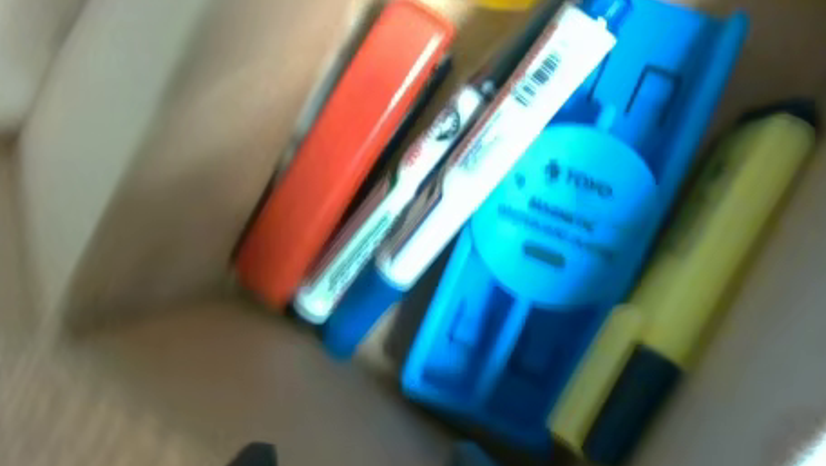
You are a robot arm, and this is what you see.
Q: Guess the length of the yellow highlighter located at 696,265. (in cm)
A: approx. 11.1 cm
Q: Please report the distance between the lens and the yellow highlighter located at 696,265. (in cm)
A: approx. 15.8 cm
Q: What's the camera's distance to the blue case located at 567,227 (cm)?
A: approx. 17.4 cm
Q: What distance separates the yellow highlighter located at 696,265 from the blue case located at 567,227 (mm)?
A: approx. 35 mm
